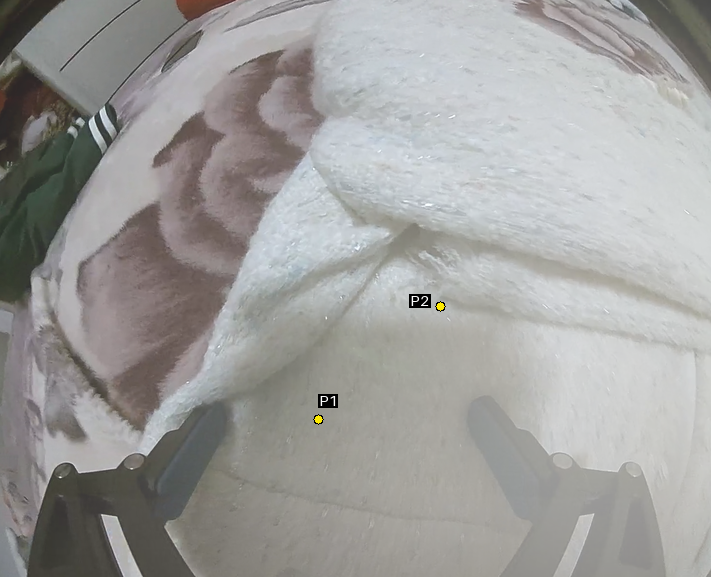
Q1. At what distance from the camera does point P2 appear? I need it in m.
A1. around 0.113 meters

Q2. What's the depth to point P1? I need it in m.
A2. around 0.103 meters

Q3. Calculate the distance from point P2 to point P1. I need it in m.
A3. around 0.064 meters

